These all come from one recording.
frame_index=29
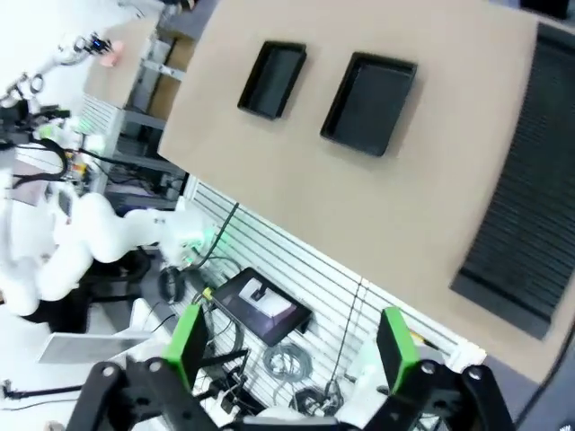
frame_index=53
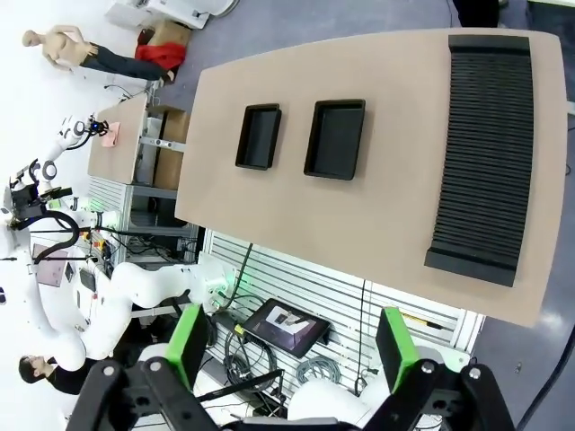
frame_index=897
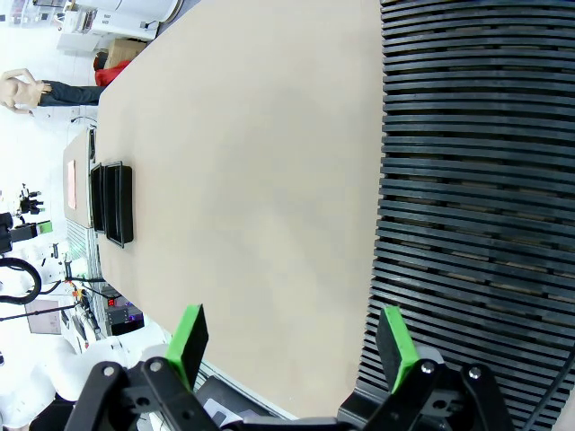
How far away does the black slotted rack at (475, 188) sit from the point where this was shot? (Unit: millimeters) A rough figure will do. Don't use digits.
one hundred eighty-four millimetres
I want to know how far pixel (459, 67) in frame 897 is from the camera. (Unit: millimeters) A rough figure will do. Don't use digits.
one hundred eighty-two millimetres
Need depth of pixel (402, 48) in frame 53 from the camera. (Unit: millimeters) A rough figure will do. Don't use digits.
six hundred forty-two millimetres
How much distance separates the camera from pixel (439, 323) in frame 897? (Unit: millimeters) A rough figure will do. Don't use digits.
two hundred four millimetres
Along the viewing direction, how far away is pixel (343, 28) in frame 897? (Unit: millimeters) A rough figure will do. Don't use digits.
two hundred sixty-one millimetres
